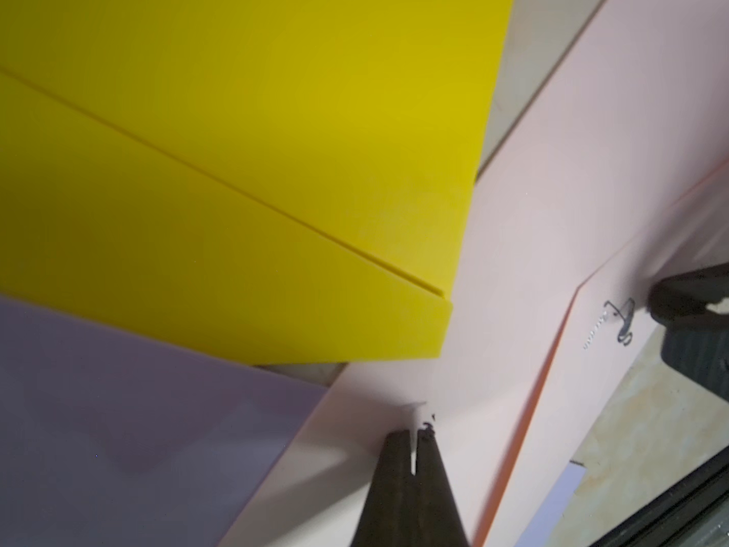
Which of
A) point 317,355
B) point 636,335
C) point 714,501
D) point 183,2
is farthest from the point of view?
point 714,501

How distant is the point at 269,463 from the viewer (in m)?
0.09

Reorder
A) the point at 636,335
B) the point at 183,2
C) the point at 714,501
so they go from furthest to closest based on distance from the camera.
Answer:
the point at 714,501
the point at 636,335
the point at 183,2

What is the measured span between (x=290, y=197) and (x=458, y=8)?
0.161 feet

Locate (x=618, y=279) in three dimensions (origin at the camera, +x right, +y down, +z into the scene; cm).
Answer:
(9.0, 0.2, 11.2)

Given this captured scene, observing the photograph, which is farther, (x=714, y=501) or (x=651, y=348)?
(x=714, y=501)

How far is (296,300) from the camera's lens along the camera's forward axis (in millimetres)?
76

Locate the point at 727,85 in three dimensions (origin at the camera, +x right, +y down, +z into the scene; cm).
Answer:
(12.5, -6.0, 10.2)

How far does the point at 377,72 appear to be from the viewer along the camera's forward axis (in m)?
0.07

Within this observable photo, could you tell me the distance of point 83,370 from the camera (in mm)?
69

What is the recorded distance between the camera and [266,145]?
64mm

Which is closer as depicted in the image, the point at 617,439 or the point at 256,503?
the point at 256,503

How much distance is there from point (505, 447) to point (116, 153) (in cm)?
13.1

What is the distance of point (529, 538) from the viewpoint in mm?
144

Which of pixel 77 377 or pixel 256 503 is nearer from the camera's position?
pixel 77 377

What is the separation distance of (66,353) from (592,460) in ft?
0.60

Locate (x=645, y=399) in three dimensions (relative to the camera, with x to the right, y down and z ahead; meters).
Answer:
(0.128, 0.054, 0.145)

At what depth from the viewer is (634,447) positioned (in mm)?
154

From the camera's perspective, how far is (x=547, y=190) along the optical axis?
0.09m

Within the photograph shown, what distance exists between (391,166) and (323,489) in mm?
81

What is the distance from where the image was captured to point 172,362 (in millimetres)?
73

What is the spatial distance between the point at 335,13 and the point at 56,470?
95mm
